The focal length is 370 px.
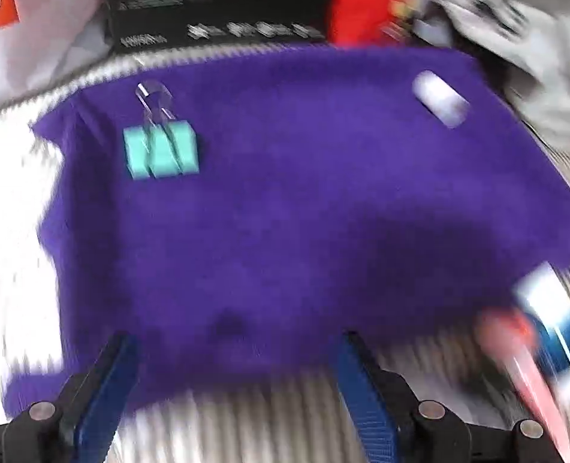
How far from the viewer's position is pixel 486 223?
0.226 meters

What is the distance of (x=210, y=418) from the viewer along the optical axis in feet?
0.489

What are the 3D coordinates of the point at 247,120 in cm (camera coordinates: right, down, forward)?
(-2.5, -7.9, 25.2)

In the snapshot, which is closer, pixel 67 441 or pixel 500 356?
pixel 67 441

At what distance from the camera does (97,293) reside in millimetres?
151

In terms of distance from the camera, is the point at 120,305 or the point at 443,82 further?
the point at 443,82

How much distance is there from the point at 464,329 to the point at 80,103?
0.904 feet

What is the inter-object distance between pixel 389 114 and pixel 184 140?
16.3 centimetres

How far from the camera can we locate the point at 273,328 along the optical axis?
0.172 meters

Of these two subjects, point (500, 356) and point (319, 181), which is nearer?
point (500, 356)

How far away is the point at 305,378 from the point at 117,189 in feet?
0.494

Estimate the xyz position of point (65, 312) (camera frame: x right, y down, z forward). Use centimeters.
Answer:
(-9.1, 3.4, 13.1)

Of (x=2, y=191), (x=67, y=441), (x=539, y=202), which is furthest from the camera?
(x=539, y=202)

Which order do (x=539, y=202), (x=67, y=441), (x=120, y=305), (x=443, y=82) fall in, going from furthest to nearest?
(x=443, y=82) → (x=539, y=202) → (x=120, y=305) → (x=67, y=441)

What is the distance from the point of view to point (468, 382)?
0.165 meters

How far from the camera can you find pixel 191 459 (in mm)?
137

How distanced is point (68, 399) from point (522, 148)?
320 mm

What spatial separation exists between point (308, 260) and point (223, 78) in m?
0.147

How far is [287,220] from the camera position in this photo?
0.209 meters

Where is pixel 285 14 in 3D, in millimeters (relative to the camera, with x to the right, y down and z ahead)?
(6, -203, 303)

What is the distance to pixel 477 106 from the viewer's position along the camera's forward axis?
11.02 inches

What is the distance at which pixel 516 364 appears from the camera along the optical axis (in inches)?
6.53

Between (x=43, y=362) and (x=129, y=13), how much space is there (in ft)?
0.950
